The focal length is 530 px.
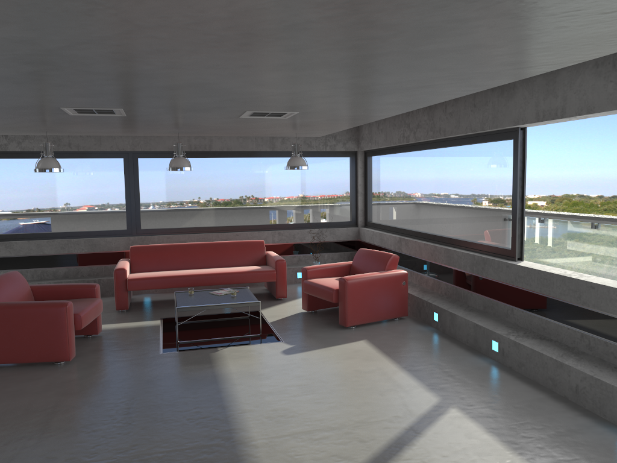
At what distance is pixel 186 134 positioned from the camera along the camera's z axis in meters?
8.18

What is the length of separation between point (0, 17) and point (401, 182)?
7.28 meters

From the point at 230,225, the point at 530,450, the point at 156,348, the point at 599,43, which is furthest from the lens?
the point at 230,225

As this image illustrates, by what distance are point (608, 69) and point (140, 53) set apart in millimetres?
3834

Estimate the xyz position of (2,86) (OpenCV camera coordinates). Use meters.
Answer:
(-2.27, -1.07, 3.95)

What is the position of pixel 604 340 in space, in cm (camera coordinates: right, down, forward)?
(260, 96, 470)

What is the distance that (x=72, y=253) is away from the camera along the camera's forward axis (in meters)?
9.18

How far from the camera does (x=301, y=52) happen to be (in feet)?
9.93

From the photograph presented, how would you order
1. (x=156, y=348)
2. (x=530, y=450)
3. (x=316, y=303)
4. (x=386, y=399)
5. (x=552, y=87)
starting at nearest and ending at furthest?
(x=530, y=450)
(x=386, y=399)
(x=552, y=87)
(x=156, y=348)
(x=316, y=303)

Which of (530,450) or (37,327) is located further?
(37,327)

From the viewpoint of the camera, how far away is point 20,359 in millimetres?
5608

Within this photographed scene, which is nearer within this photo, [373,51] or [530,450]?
[373,51]

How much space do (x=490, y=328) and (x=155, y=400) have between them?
11.4ft

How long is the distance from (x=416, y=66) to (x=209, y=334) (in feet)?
14.7

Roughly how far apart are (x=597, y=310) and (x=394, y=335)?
243cm

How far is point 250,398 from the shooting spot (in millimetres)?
4727

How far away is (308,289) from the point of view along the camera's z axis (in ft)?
24.3

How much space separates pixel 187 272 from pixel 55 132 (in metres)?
2.76

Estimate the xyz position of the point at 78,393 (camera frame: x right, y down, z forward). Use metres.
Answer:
(-2.12, 1.49, 4.91)

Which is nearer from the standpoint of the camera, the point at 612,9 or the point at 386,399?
the point at 612,9

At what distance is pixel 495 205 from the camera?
21.2 feet

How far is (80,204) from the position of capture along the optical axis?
927 centimetres

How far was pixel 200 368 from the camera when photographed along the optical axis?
217 inches
